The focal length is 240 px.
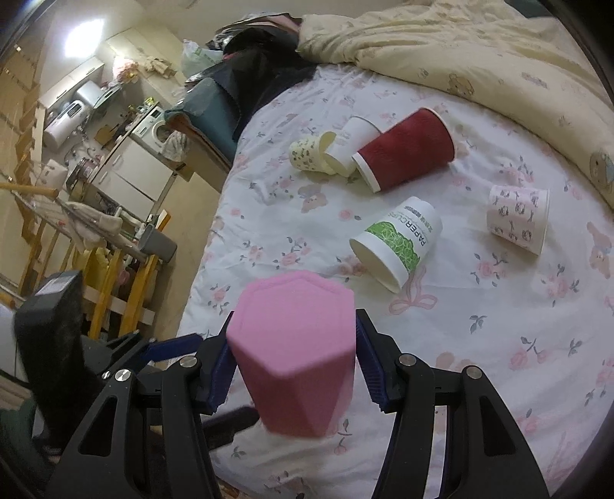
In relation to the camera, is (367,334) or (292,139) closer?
(367,334)

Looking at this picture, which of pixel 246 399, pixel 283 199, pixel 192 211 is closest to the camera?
pixel 246 399

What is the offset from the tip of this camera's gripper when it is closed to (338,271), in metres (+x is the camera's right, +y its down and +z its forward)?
(0.048, -0.017, 0.148)

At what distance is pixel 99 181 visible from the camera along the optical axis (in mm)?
1613

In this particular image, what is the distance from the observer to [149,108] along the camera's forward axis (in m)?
2.034

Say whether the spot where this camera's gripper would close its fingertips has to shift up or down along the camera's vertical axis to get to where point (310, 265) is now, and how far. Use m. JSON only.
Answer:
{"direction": "up", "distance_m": 0.024}

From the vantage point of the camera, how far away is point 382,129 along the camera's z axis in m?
0.355

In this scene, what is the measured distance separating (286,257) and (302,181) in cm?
14.0

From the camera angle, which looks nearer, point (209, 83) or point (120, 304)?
point (209, 83)

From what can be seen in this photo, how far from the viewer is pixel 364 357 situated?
8.9 cm

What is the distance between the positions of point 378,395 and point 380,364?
1.2cm

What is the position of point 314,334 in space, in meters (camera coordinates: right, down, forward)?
(0.007, 0.031, 0.087)

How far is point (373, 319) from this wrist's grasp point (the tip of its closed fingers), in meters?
0.132

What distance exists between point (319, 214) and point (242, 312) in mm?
256

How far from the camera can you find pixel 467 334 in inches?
6.76

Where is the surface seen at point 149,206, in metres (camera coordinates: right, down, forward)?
(-1.596, -0.525, 2.164)

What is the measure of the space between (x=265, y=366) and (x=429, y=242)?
19.2 centimetres

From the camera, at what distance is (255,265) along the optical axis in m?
0.346

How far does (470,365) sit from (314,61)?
41.10 inches

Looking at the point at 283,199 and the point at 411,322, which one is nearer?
the point at 411,322

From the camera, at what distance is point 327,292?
100mm

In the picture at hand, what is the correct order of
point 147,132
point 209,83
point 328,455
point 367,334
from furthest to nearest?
point 147,132 → point 209,83 → point 328,455 → point 367,334

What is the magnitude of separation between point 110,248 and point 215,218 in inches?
76.44

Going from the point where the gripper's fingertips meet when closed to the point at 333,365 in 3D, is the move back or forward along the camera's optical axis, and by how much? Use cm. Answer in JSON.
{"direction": "back", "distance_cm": 4.7}

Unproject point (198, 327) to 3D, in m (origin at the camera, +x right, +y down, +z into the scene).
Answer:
(-0.151, 0.111, 0.326)

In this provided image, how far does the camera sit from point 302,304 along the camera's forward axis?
0.314ft

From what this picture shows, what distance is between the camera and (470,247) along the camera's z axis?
0.207 meters
